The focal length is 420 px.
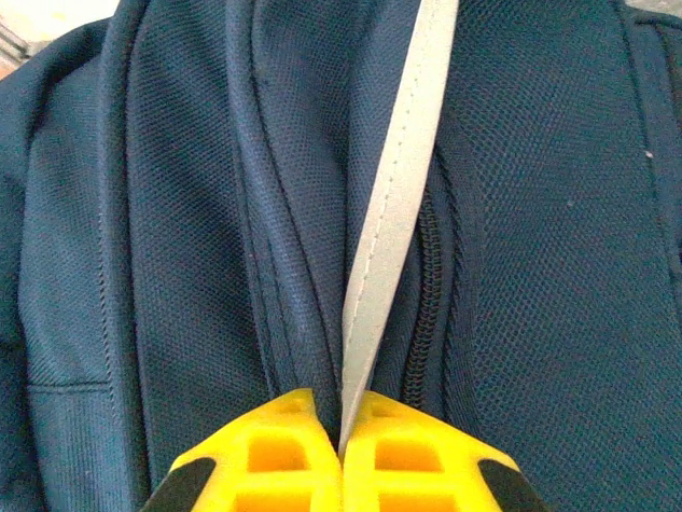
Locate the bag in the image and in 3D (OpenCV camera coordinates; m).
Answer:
(158,213), at (-0.041, -0.009, 0.094)

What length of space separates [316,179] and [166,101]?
0.042m

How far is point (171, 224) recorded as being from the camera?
95 mm

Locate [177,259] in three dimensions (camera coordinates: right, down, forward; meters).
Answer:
(-0.037, 0.001, 0.095)

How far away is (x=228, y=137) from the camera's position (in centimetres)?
10.0

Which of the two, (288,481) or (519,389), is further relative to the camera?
(519,389)

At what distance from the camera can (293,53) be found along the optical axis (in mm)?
88

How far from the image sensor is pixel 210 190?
0.099 meters

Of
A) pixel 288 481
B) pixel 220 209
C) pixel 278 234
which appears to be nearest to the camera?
pixel 288 481

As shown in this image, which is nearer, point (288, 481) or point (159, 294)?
point (288, 481)

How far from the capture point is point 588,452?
11.3 cm

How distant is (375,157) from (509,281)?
0.172ft

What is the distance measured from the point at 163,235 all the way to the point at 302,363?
0.043 metres

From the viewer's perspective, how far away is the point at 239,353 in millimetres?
97

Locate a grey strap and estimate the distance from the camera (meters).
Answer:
(395, 213), 0.079 meters

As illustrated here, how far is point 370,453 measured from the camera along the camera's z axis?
2.59 inches

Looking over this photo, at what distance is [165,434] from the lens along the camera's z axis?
8.9 centimetres

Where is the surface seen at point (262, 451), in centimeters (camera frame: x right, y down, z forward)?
(-1.3, 3.3, 7.1)

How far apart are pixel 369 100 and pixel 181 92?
0.044m

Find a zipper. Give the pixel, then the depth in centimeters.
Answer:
[428,278], 10.0 centimeters
